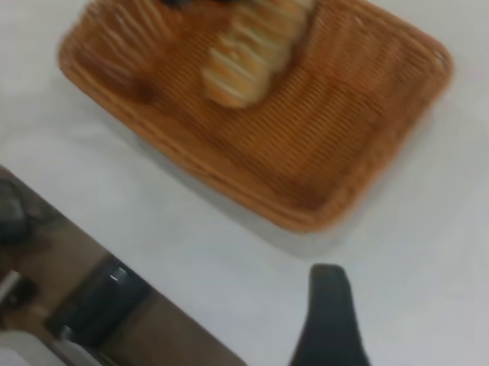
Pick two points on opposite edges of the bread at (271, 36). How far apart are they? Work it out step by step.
Real size ≈ 6.2 cm
Endpoints: (231, 21), (294, 45)
Size in the image = sqrt((294 - 231)^2 + (45 - 21)^2) = 67 px
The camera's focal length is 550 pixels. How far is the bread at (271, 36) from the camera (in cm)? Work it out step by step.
Distance from the camera = focal length * real size / size in the image = 550 * 6.2 / 67 = 50.9 cm
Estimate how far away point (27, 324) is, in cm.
133.3
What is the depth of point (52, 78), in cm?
57.2
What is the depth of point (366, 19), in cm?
46.5
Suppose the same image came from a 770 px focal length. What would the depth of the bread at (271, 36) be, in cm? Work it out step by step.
Distance from the camera = focal length * real size / size in the image = 770 * 6.2 / 67 = 71.3 cm
